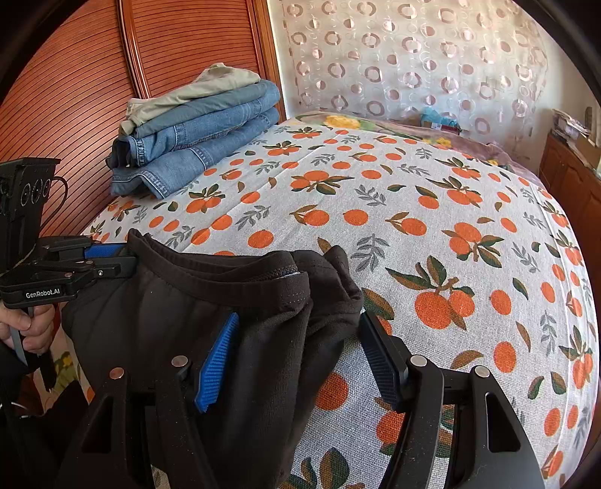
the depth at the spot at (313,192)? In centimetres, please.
21.7
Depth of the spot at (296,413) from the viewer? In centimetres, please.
8.5
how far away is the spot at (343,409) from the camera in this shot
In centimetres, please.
9.4
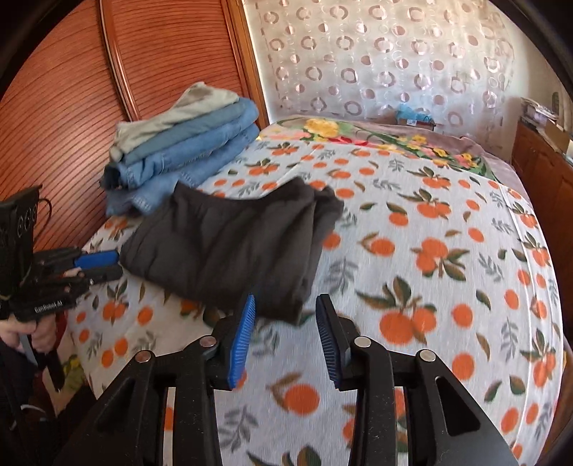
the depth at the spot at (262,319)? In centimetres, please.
15.5
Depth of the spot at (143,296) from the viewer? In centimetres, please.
18.7
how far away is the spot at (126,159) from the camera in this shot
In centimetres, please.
21.9
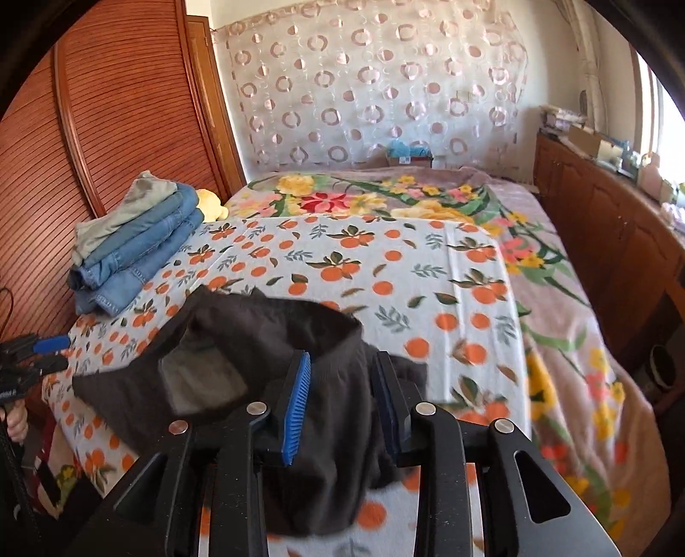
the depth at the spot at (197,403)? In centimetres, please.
17.9
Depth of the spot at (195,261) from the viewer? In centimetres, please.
37.2
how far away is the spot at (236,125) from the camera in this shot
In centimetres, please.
178.6
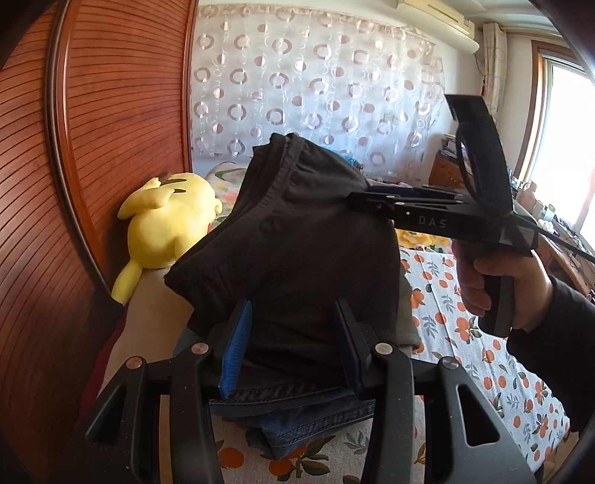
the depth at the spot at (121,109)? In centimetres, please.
40.4
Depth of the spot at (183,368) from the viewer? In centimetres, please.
6.3
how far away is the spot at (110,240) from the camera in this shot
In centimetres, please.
47.4
